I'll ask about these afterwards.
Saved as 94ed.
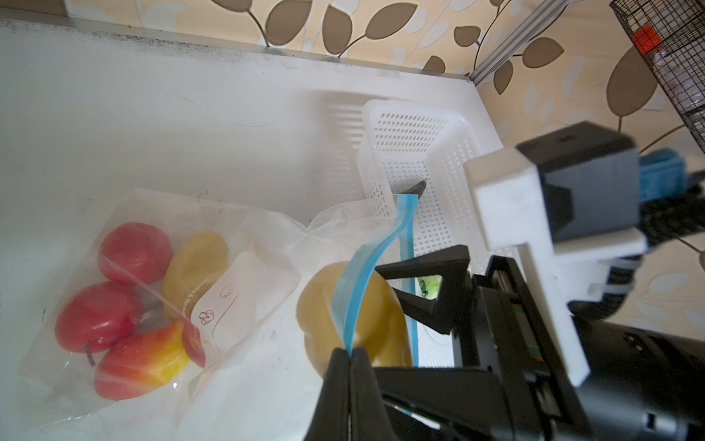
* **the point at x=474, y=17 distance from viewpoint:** 0.61 m
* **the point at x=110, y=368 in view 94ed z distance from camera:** 0.22 m
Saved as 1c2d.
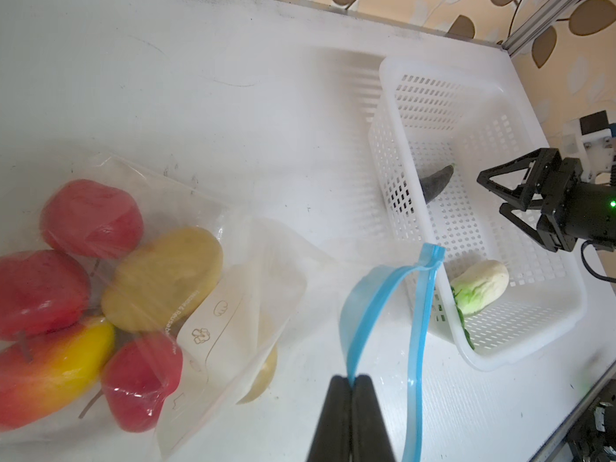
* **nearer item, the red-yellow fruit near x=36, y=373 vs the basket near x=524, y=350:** the red-yellow fruit
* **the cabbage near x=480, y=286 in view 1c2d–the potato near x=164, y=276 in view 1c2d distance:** 0.35 m
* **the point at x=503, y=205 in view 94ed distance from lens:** 0.09 m
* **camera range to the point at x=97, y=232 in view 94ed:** 0.28 m
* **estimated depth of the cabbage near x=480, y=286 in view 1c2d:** 0.35 m
